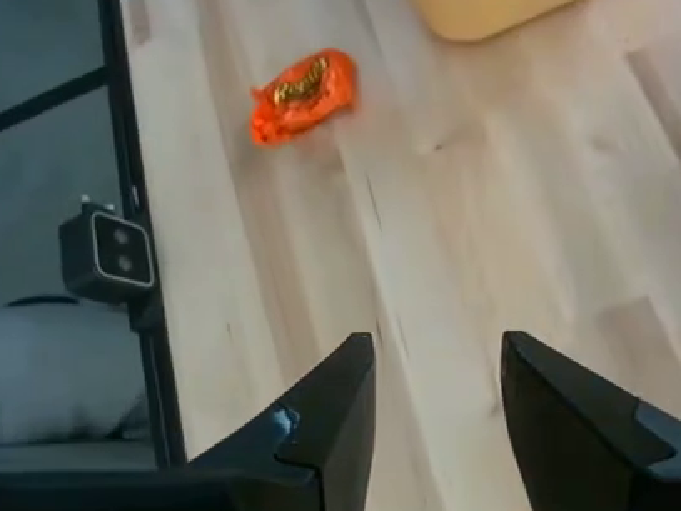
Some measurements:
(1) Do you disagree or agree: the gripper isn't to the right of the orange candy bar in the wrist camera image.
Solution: Disagree.
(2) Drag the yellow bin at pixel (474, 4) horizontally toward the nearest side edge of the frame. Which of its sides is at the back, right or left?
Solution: Left.
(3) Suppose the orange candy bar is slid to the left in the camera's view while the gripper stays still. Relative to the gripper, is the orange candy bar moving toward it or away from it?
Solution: Away from it.
